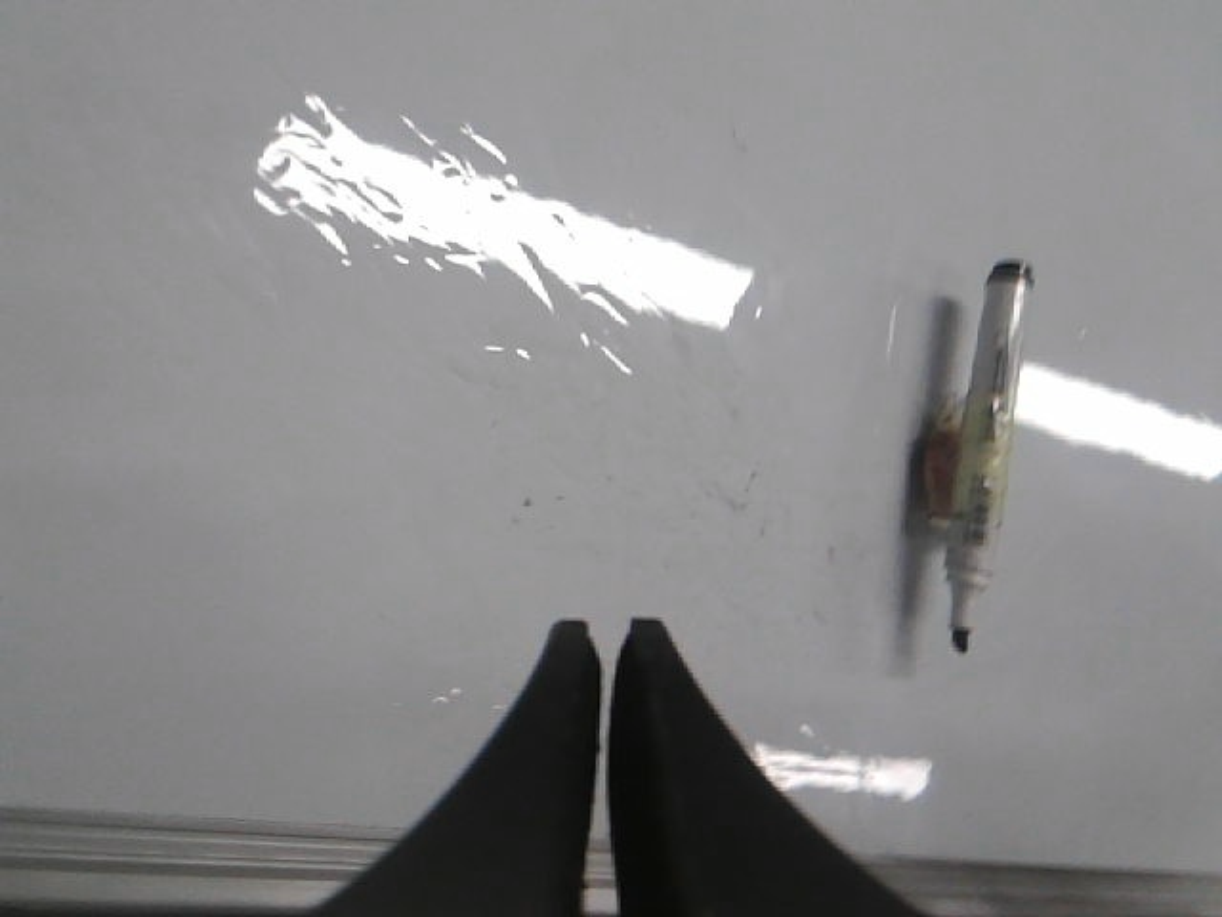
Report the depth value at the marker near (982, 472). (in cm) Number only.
30.3
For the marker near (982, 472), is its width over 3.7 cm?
No.
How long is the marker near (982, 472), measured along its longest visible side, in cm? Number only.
13.4
